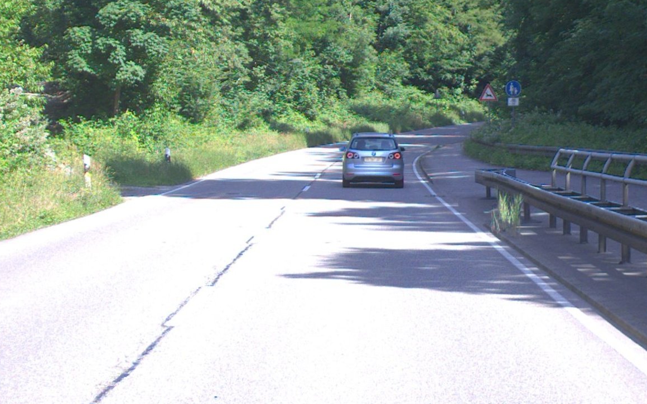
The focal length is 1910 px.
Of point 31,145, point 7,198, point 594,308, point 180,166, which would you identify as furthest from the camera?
point 180,166

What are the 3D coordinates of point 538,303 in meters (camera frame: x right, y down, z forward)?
(1.99, 0.93, 17.62)

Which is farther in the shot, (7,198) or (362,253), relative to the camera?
(7,198)

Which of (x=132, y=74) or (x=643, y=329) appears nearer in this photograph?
(x=643, y=329)

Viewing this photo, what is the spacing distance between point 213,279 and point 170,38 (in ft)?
139

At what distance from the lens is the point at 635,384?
1184 centimetres

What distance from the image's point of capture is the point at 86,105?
70341 mm

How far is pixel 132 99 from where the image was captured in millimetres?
63453

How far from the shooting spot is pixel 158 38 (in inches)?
2442

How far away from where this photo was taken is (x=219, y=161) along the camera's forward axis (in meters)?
64.2

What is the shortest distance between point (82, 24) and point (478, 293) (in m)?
47.8

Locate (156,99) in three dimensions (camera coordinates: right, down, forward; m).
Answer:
(-5.64, -3.44, 64.60)

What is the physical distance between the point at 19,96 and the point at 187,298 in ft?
93.2

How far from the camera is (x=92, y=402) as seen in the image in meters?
11.2

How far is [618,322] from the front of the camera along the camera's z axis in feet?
52.1

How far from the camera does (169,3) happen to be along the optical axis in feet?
205

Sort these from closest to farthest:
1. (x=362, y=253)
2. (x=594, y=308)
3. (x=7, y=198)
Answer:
(x=594, y=308), (x=362, y=253), (x=7, y=198)

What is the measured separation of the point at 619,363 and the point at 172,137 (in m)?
57.1

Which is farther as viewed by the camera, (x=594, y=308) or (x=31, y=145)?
(x=31, y=145)

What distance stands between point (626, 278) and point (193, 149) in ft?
152

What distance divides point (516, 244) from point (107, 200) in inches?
555

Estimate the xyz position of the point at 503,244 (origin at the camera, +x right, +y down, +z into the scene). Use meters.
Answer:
(2.49, 0.59, 26.36)

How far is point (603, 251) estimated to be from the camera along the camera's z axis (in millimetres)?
23357
